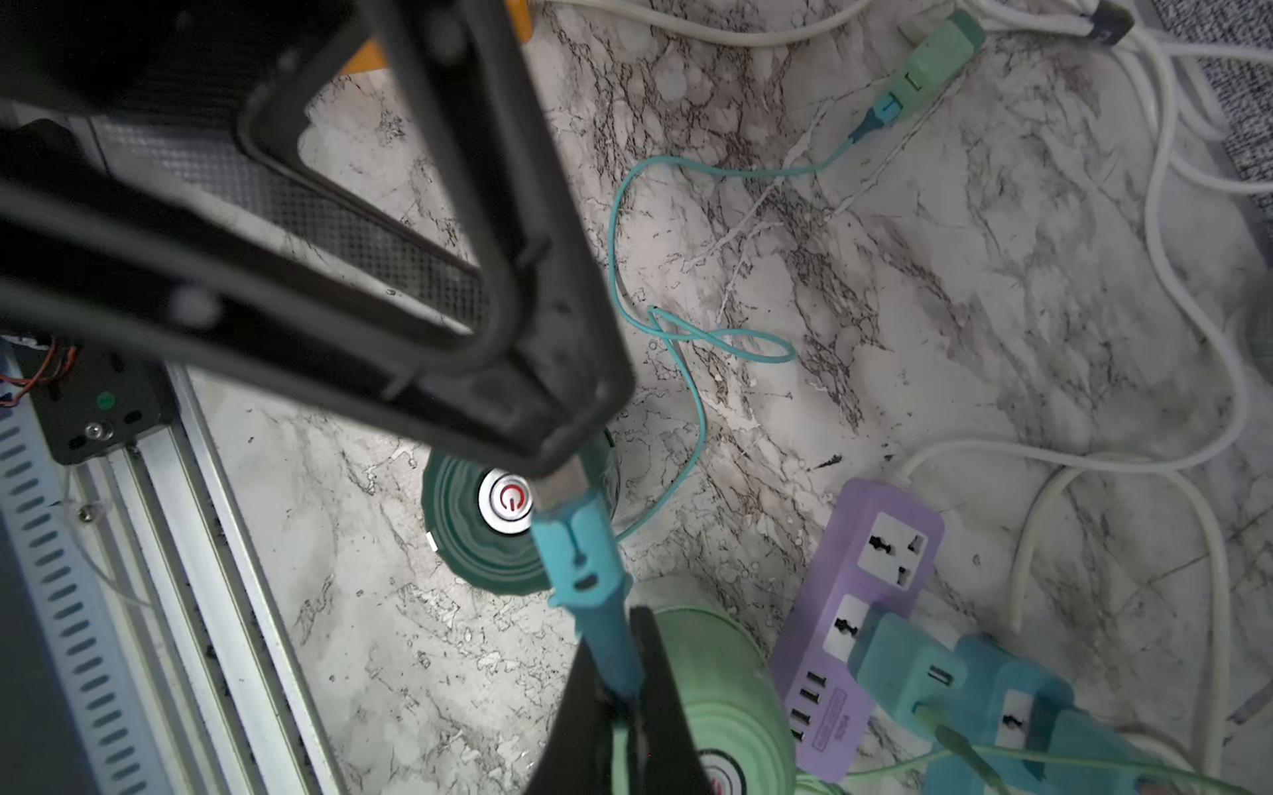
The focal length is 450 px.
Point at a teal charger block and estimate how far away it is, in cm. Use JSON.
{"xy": [908, 672], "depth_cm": 21.6}
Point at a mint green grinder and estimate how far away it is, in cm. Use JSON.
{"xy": [731, 705], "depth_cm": 17.7}
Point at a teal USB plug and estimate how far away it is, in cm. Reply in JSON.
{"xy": [957, 40], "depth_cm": 27.6}
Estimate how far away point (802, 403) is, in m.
0.300
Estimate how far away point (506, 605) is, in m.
0.285
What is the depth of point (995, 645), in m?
0.283
